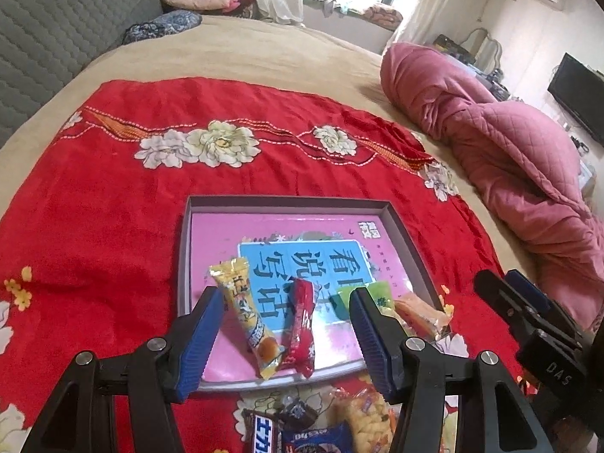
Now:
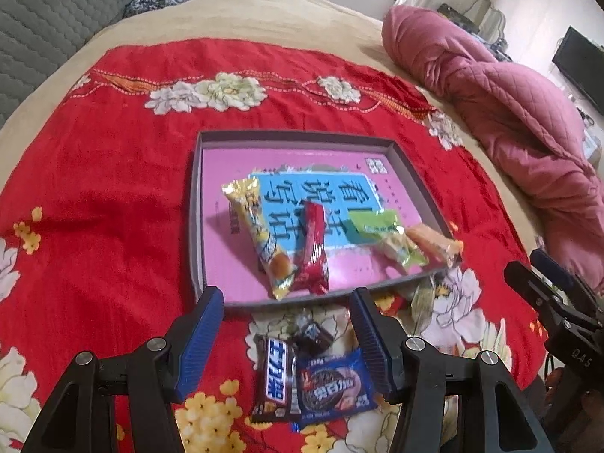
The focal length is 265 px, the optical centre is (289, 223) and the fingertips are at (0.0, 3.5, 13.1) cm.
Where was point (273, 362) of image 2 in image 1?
[260, 438]
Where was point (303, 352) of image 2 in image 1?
[288, 426]
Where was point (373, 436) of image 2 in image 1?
out of view
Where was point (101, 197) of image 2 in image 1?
[88, 264]
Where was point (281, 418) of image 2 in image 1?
out of view
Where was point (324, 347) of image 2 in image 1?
[308, 424]
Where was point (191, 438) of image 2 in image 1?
out of view
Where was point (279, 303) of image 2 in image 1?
[265, 387]
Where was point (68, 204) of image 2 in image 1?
[56, 267]
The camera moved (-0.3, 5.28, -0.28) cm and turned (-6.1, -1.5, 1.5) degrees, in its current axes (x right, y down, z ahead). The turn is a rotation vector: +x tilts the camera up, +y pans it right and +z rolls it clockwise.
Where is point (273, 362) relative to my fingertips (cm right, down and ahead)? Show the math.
Match in image 1: (260, 438)
Lens distortion: too large to triangulate
Estimated depth ≈ 19.2 cm
Right of the camera ≈ -1.2 cm
Down from the camera ≈ 11.2 cm
Offset = (right, down, depth) - fingertips = (-1.2, 11.2, 19.2) - (0.0, 3.5, 13.1) = (-1.2, 7.7, 6.1) cm
Would the fingertips close on that exact spot? no
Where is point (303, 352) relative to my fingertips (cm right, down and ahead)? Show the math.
Match in image 1: (288, 426)
Lens distortion: too large to triangulate
Estimated depth ≈ 20.9 cm
Right of the camera ≈ 1.2 cm
Down from the camera ≈ 11.1 cm
Offset = (right, down, depth) - fingertips = (1.2, 11.1, 20.9) - (0.0, 3.5, 13.1) = (1.2, 7.6, 7.8) cm
Would the fingertips close on that exact spot? no
